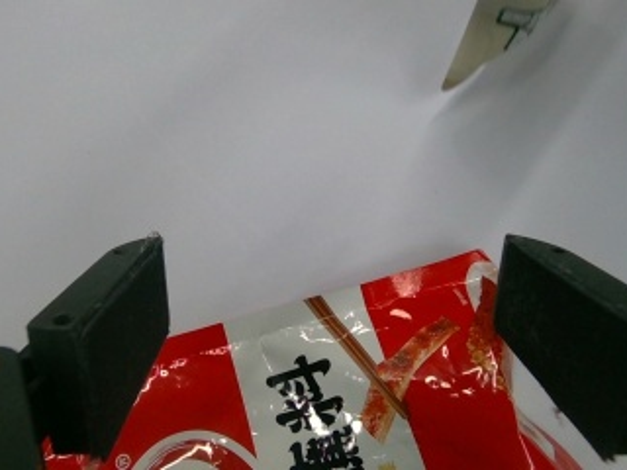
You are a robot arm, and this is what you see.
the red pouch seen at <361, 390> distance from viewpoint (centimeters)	15.9
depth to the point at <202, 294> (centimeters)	18.6
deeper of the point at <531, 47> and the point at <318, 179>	point at <531, 47>
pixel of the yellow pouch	Yellow pouch not visible
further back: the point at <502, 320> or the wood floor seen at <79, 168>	Wood floor not found
